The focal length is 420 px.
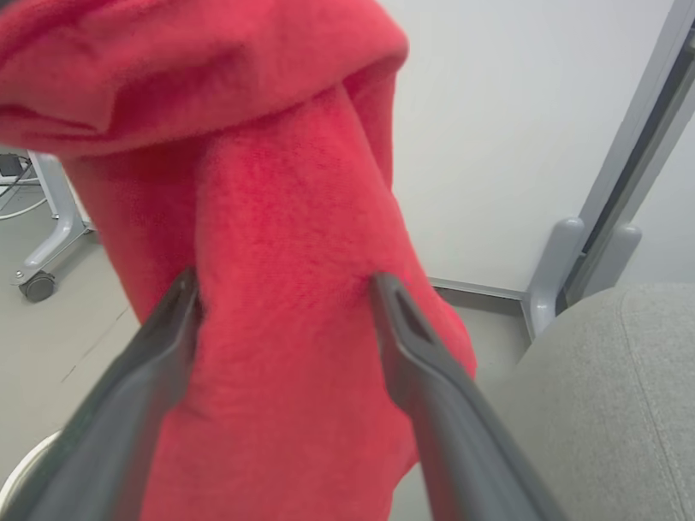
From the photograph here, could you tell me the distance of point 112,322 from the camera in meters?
0.75

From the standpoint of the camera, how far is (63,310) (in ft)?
2.49

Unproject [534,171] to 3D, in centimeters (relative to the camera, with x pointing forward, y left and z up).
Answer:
(65.1, -27.2, 13.1)

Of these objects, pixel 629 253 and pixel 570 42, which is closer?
pixel 570 42

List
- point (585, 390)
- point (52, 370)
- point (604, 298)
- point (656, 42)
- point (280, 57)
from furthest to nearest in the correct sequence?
point (52, 370) → point (656, 42) → point (604, 298) → point (585, 390) → point (280, 57)

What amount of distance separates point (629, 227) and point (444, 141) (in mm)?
312

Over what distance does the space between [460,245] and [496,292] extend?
124mm

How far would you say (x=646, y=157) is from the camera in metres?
0.61

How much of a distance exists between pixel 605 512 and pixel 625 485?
2.2 cm

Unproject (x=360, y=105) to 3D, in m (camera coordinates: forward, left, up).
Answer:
(0.102, -0.003, 0.037)

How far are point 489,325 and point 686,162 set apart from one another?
0.39 m

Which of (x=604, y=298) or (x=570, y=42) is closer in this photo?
(x=604, y=298)

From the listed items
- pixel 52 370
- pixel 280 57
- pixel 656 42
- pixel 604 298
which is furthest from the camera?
pixel 52 370

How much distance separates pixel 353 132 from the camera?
97 mm

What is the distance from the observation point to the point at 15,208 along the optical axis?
101.5 centimetres

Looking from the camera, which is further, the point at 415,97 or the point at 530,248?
the point at 530,248

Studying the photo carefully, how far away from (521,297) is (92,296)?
2.745 ft

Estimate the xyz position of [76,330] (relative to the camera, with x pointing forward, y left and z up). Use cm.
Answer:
(72.6, 51.1, -13.3)

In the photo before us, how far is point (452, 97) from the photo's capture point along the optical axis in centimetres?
60.1

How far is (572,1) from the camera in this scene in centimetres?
51.3

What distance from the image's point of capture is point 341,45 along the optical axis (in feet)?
0.28

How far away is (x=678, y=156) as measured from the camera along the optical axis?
60.5 centimetres

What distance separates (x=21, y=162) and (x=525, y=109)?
131.7cm
